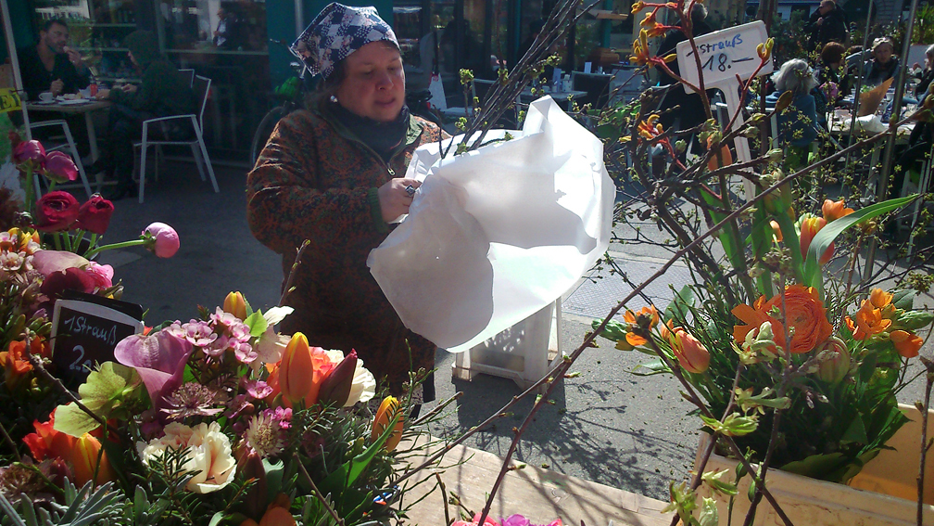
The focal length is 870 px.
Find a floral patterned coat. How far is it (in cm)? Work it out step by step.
Location: (339, 237)
Edges: (303, 110), (395, 391)
Size in the image = √((395 − 303)² + (391 − 110)²) = 296 px
Physical size ≈ 60.6 cm
Depth = focal length × physical size ÷ size in the image = 870 × 60.6 ÷ 296 = 178.1 cm
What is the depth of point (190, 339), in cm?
99.5
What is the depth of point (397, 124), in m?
1.841
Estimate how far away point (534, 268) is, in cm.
126.6
